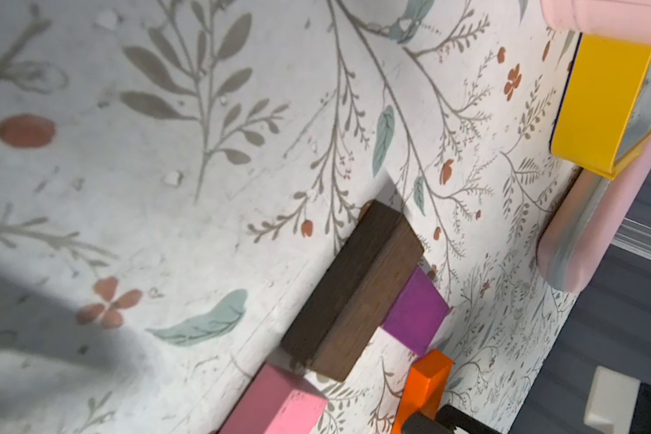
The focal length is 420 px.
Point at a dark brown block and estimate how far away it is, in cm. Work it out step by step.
Location: (346, 306)
Opposite edges: (307, 367), (405, 217)
Apparent size = √((405 - 307)² + (367 - 217)²) = 179 px
Real size ≈ 5.8 cm
Depth = focal length · real size / apparent size = 420 · 5.8 / 179 = 13.6 cm
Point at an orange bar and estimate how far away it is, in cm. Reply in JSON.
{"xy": [430, 369], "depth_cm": 25.3}
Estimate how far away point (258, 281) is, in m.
0.127
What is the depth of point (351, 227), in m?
0.153
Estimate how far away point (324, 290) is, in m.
0.148
